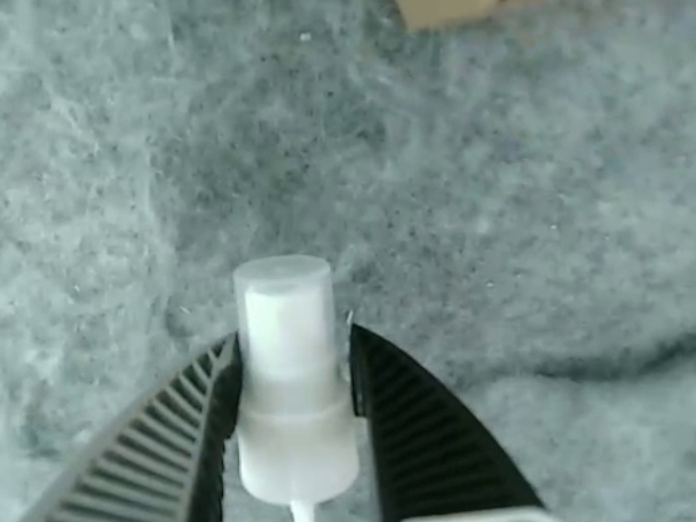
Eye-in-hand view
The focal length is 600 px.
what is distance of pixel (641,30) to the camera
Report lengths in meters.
About 0.12 m.
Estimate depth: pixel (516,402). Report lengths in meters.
I'd estimate 0.14 m.
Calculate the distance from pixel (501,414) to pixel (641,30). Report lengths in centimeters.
approx 9 cm
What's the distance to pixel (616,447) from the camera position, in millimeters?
Roughly 147 mm.
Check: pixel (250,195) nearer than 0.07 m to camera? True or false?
False
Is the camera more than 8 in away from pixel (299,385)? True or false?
False
